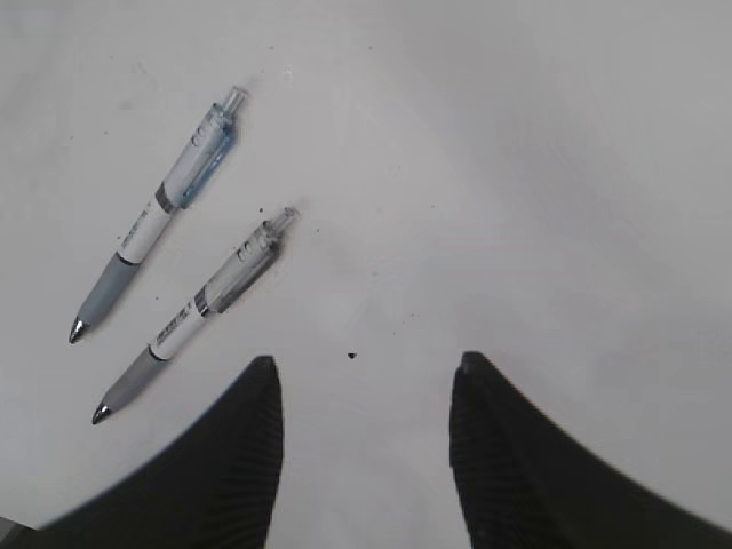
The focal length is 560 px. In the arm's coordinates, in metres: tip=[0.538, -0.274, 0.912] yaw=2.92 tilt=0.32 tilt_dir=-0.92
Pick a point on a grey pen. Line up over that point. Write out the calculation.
Grey pen: pixel (212, 140)
Going straight down, the gripper lands at: (429, 250)
Error right in the image ≈ -0.098 m
Error up in the image ≈ 0.045 m
Image right, in the arm's axes = (cos(yaw), sin(yaw)) = (cos(2.92), sin(2.92)) = (-0.976, 0.220)
Image up, in the arm's axes = (-sin(yaw), cos(yaw)) = (-0.220, -0.976)
Move = error right × image right + error up × image up = -0.098 × (-0.976, 0.220) + 0.045 × (-0.220, -0.976) = (0.086, -0.065) m
Target = tip + move = (0.538, -0.274) + (0.086, -0.065) = (0.624, -0.339) m
Length of the move = √(0.086² + (-0.065)²) = 0.108 m
Already lined up (within 0.02 m)? 0.108 ≥ 0.02, so no
